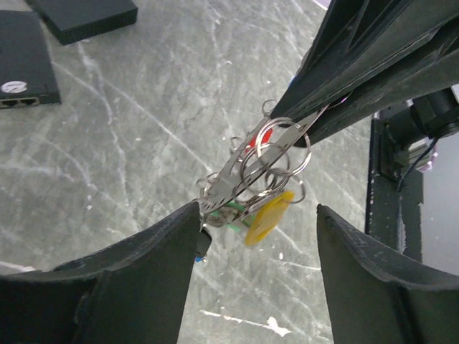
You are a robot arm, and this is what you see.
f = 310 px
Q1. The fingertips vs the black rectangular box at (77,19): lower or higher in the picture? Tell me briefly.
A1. In the picture, the fingertips appear lower than the black rectangular box at (77,19).

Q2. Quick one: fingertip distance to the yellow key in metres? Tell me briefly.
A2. 0.008 meters.

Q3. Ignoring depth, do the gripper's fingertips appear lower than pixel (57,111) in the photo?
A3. Yes.

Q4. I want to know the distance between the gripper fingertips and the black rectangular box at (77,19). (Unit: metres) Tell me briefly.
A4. roughly 0.352 meters

